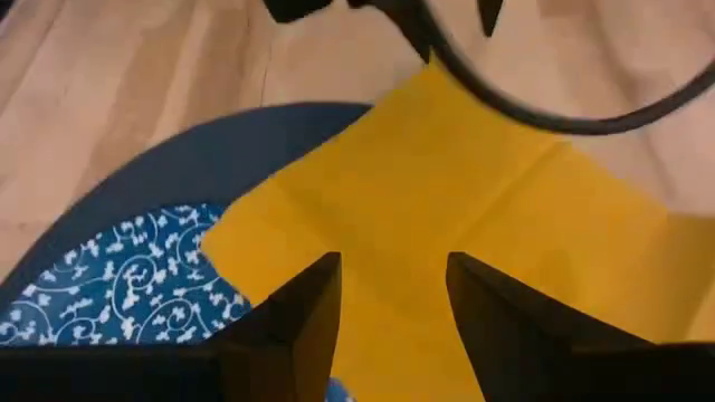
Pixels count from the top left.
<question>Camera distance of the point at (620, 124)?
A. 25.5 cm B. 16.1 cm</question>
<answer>A. 25.5 cm</answer>
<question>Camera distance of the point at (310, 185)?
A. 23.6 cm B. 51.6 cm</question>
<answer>A. 23.6 cm</answer>
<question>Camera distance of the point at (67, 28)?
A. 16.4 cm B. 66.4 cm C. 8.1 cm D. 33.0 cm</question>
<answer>D. 33.0 cm</answer>
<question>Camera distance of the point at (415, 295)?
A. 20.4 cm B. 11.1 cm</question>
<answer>A. 20.4 cm</answer>
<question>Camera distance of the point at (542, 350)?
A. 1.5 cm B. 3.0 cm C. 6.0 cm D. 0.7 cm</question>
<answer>C. 6.0 cm</answer>
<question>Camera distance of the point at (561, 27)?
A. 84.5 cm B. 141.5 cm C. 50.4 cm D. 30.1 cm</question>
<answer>D. 30.1 cm</answer>
